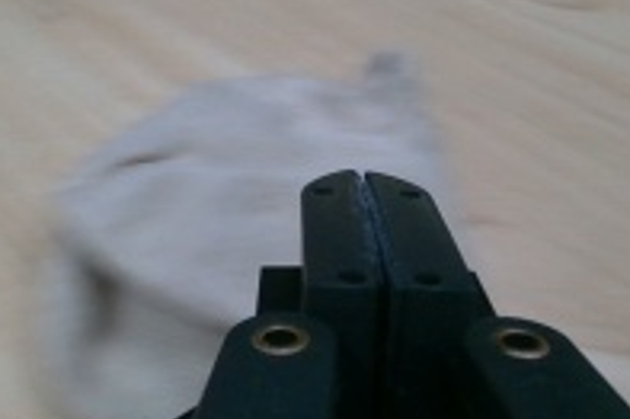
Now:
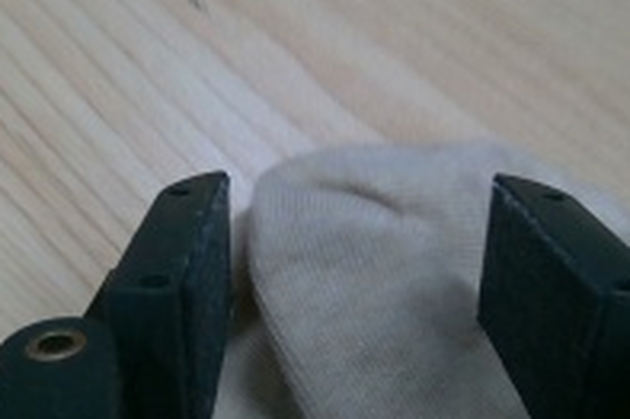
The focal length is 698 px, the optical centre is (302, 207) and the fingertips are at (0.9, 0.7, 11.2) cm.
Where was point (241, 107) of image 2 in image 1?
[82, 88]
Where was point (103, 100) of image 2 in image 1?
out of view
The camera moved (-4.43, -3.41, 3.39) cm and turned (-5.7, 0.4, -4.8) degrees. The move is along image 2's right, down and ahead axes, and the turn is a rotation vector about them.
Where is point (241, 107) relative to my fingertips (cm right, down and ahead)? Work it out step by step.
In image 1: (82, 88)
Lens distortion: small
Corrected for the turn = (82, 88) rotated by (5.7, -0.4, 4.8) degrees = (85, -4)
Parallax in x = 85 - 241 = -156 px
Pixels from centre = 85 - 302 = -217 px
Depth = (focal length * move right - pixels from centre * move ahead) / parallax = (698 * (-4.43) - (-217) * 3.39) / (-156) = (-3092.14 - (-735.63)) / (-156) = -2356.51 / (-156) = 15.1 cm
Right of the camera = (x - centre x) * depth / focal length = (241 - 302) * 15.1 / 698 = -1.3 cm
Down from the camera = (y - centre y) * depth / focal length = (107 - 207) * 15.1 / 698 = -2.2 cm
Offset = (right, down, depth) - fingertips = (-1.3, -2.2, 15.1) - (0.9, 0.7, 11.2) = (-2.2, -2.9, 3.9) cm
Between the fingers? no
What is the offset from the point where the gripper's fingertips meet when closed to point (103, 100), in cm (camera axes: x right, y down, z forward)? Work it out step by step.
In image 1: out of view, so can't triangulate
Depth: about 14.7 cm
Right of the camera = (x - centre x) * depth / focal length = (103 - 302) * 14.7 / 698 = -4.2 cm
Down from the camera = (y - centre y) * depth / focal length = (100 - 207) * 14.7 / 698 = -2.3 cm
Offset = (right, down, depth) - fingertips = (-4.2, -2.3, 14.7) - (0.9, 0.7, 11.2) = (-5.1, -3.0, 3.5) cm
Between the fingers? no
